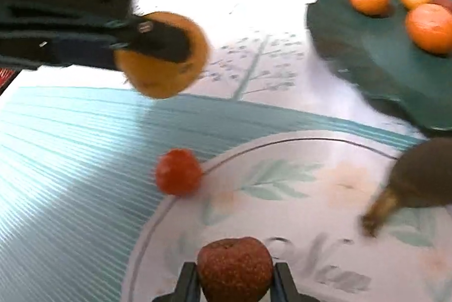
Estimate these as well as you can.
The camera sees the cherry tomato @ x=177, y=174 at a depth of 171 millimetres.
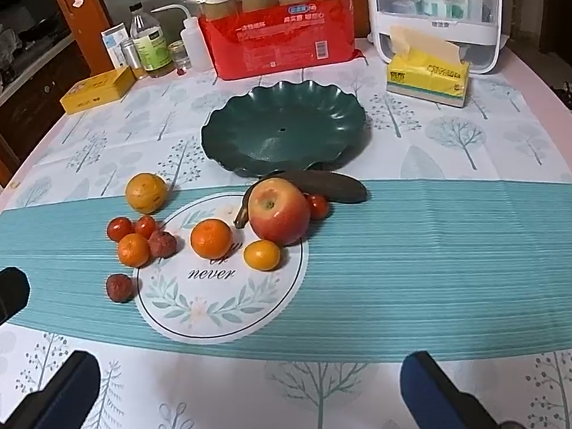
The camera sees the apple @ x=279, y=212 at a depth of 351 millimetres.
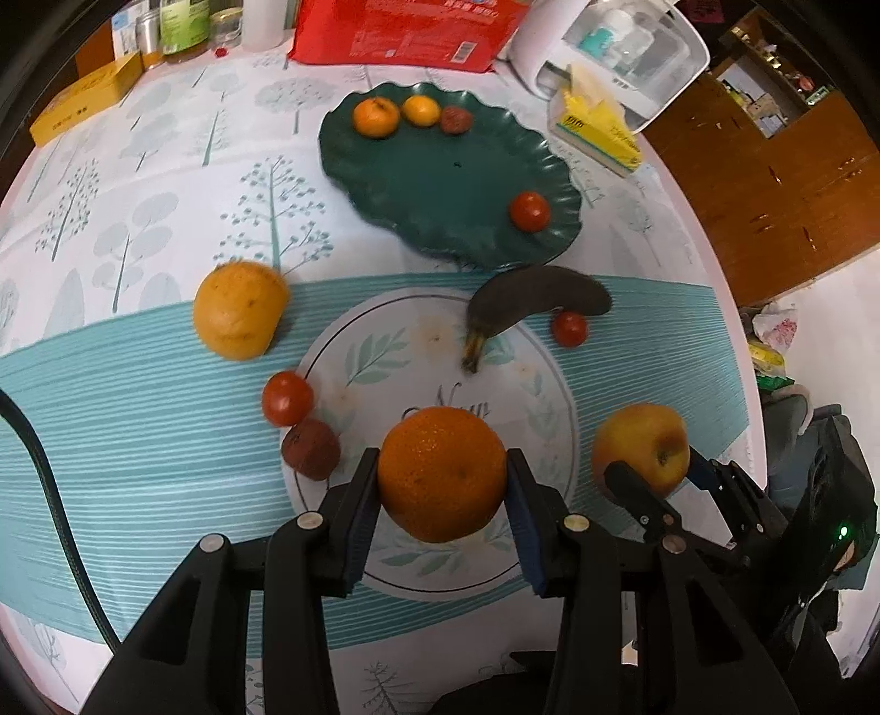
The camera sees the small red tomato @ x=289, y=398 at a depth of 159 millimetres.
